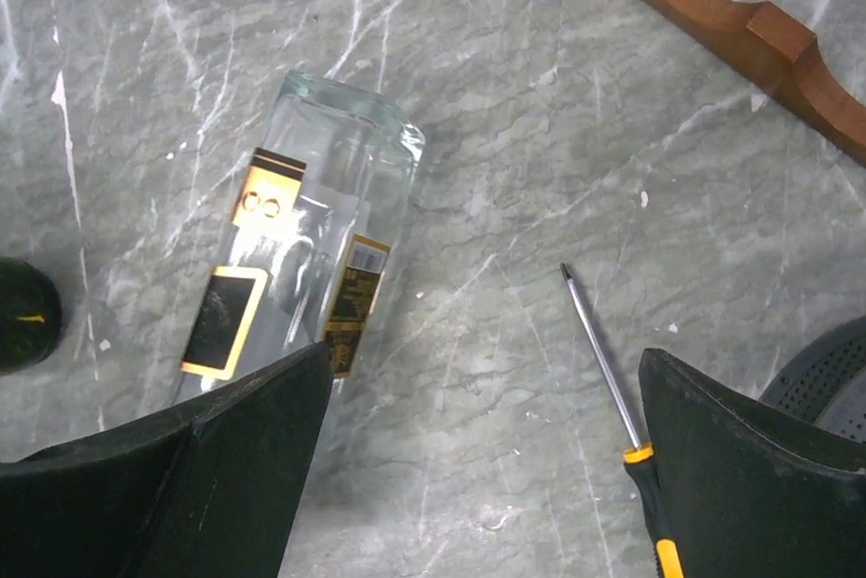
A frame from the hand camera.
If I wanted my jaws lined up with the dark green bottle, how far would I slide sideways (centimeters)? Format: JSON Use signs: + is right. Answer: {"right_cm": -27.2}
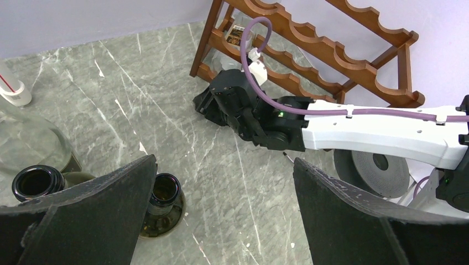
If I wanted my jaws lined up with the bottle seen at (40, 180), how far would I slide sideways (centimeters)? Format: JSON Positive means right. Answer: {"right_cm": -13.7}
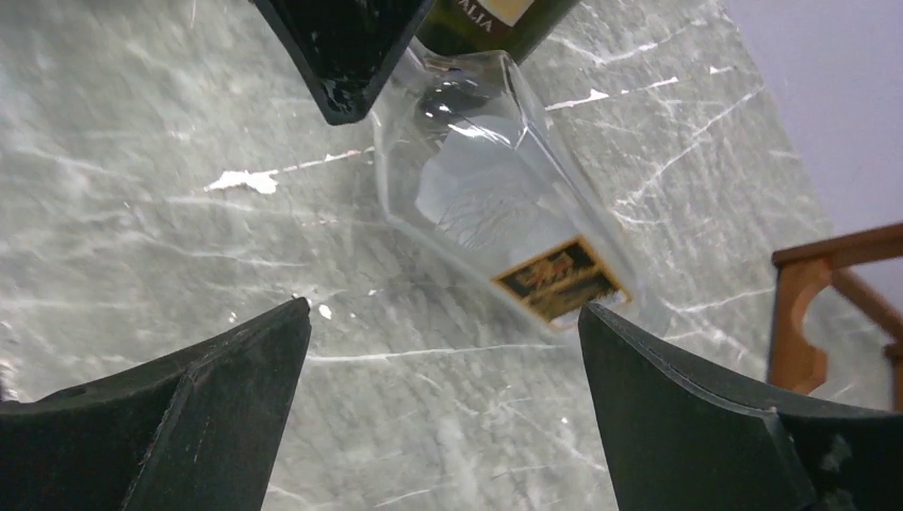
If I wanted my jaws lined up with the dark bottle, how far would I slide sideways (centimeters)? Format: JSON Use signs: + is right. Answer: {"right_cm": 1.0}
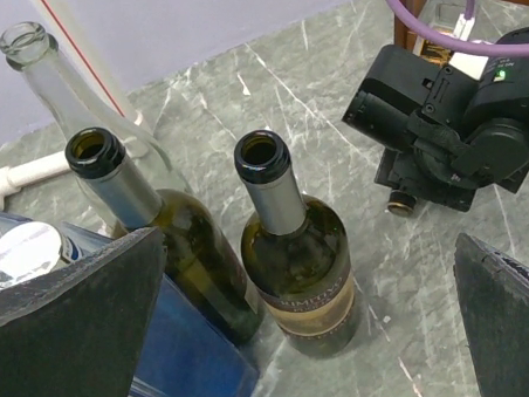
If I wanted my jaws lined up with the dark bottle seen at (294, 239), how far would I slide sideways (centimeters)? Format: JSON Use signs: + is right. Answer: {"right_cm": -1.7}
